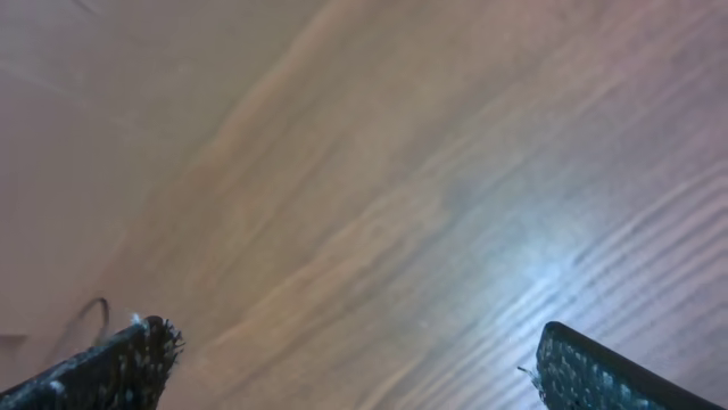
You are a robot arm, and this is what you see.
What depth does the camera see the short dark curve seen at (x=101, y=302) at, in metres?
Around 0.732 metres.
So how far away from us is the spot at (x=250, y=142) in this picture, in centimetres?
60.1 centimetres, roughly.
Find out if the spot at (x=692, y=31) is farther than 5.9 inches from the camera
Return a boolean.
True
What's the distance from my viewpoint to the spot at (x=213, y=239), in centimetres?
Estimated at 57.6 centimetres.
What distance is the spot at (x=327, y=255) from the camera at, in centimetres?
That's 43.5 centimetres.
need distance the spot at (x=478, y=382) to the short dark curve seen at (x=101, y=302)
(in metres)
About 0.752 metres.
